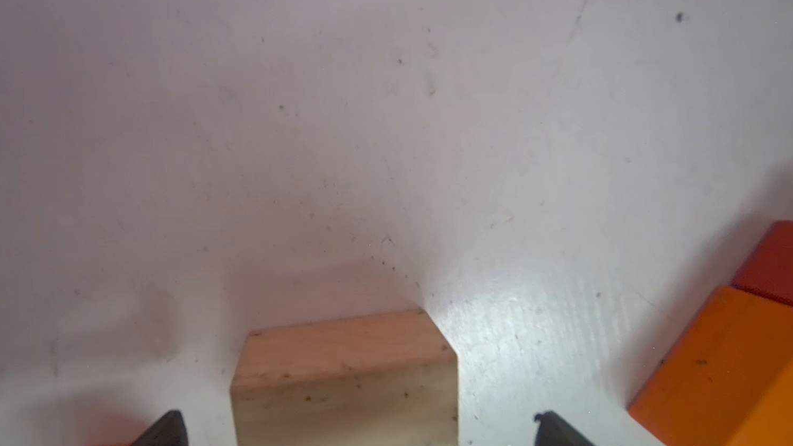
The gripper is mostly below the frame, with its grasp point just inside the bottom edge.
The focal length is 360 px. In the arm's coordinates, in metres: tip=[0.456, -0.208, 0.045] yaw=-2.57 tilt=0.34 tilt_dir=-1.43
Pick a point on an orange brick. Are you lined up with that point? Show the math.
Orange brick: at (758, 372)
Where the gripper would land: (355, 428)
Offset right in the picture ≈ 0.135 m
Offset up in the picture ≈ 0.002 m
Picture right, in the arm's axes = (cos(yaw), sin(yaw)) = (cos(-2.57), sin(-2.57)) = (-0.841, -0.541)
Picture up, in the arm's axes = (-sin(yaw), cos(yaw)) = (0.541, -0.841)
Move = offset right * picture right + offset up * picture up = 0.135 * (-0.841, -0.541) + 0.002 * (0.541, -0.841) = (-0.112, -0.075) m
New position = tip + move = (0.456, -0.208) + (-0.112, -0.075) = (0.344, -0.283) m
Distance to move = sqrt((-0.112)^2 + (-0.075)^2) = 0.135 m
Lined up (within 0.02 m)? 0.135 >= 0.02, so no
